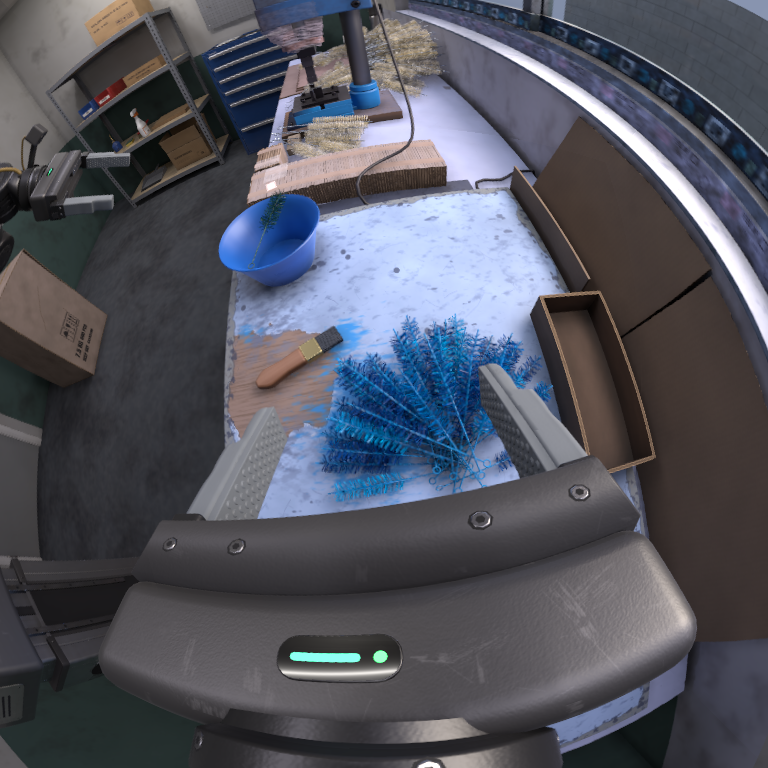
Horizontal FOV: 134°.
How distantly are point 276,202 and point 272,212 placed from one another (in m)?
0.016

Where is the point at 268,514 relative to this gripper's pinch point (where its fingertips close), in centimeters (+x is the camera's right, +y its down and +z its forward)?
(-13.3, 14.4, 19.8)

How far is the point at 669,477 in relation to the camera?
28.7 centimetres

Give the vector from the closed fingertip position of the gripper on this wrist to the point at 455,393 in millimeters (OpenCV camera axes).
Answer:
(72, -1, 157)

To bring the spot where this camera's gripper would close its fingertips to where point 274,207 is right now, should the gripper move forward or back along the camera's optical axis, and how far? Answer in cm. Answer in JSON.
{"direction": "forward", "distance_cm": 25.6}

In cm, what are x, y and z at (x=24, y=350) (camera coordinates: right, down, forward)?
(-199.7, -18.6, 101.7)

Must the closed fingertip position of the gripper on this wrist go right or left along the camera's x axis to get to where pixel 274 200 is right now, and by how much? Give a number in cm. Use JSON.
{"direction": "left", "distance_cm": 15.7}

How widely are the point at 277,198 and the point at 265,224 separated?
56mm

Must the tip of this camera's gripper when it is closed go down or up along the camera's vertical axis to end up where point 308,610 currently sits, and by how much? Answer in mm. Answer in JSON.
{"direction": "down", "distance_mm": 27}

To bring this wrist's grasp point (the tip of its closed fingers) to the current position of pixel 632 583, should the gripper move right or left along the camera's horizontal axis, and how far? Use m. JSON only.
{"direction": "right", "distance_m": 0.041}

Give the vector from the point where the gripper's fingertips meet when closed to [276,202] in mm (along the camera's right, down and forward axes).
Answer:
(-153, -274, 257)

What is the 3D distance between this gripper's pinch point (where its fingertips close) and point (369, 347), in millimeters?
262

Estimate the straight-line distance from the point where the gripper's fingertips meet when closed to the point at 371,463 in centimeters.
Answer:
21.6

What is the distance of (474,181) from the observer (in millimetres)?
543

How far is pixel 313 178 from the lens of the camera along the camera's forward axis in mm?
523

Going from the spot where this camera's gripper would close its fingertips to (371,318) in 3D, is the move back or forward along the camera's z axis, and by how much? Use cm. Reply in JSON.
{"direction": "forward", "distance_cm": 27.0}

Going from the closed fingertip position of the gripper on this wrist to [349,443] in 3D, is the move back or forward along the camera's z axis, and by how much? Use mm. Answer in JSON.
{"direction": "forward", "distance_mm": 217}

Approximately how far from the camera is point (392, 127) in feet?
2.142

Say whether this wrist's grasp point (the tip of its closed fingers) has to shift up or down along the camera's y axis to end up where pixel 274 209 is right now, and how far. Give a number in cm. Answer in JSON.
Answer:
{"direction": "up", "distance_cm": 26.0}
